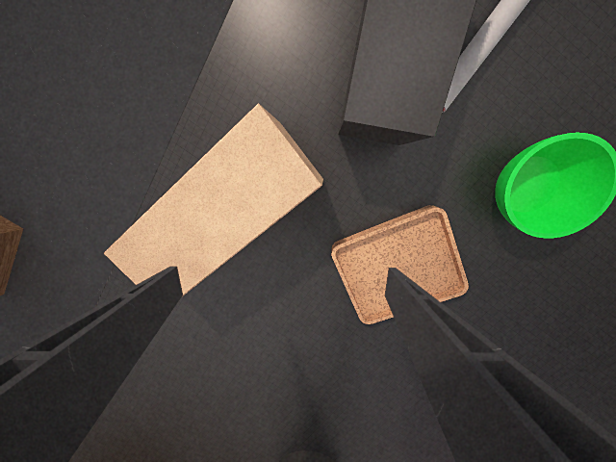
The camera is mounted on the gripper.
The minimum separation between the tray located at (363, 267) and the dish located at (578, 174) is 3.6 cm.
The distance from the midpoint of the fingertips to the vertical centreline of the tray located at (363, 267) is 9.7 cm.
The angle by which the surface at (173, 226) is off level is 0°.
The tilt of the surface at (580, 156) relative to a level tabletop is 67°.
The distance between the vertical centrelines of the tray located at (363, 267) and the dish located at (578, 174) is 12.6 cm.
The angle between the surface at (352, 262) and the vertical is 90°.
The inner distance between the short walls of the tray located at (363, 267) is 9.7 cm.
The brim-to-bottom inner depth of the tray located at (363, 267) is 0.9 cm.
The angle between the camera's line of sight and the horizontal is 74°.
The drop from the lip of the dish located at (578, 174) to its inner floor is 2.8 cm.
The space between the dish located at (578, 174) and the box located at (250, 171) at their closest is 13.3 cm.
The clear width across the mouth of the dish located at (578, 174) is 6.7 cm.
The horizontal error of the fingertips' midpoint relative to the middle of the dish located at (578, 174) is 19.0 cm.
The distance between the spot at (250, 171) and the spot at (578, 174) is 24.8 cm.
